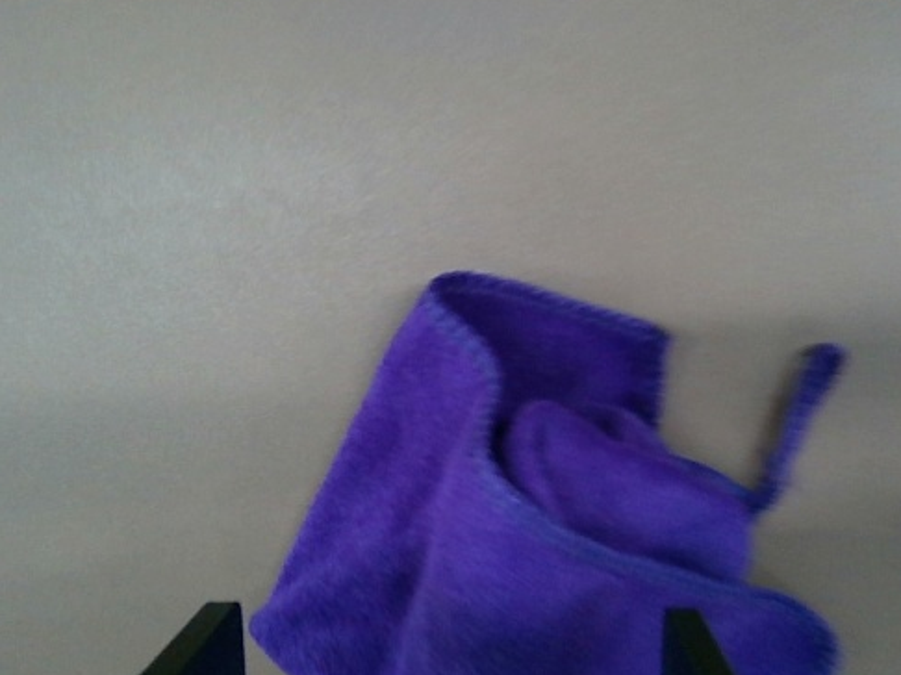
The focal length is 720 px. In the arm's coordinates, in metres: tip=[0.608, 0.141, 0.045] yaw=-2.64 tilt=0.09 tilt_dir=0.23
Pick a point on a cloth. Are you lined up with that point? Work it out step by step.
Cloth: pixel (505, 533)
Going straight down, the gripper lands at: (463, 609)
Error right in the image ~ 0.010 m
Error up in the image ~ 0.021 m
Image right, in the arm's axes = (cos(yaw), sin(yaw)) = (cos(-2.64), sin(-2.64)) = (-0.877, -0.481)
Image up, in the arm's axes = (-sin(yaw), cos(yaw)) = (0.481, -0.877)
Move = error right * image right + error up * image up = 0.010 * (-0.877, -0.481) + 0.021 * (0.481, -0.877) = (0.001, -0.023) m
New position = tip + move = (0.608, 0.141) + (0.001, -0.023) = (0.609, 0.118) m
Length of the move = sqrt(0.001**2 + (-0.023)**2) = 0.023 m
Lined up (within 0.02 m)? 0.023 >= 0.02, so no
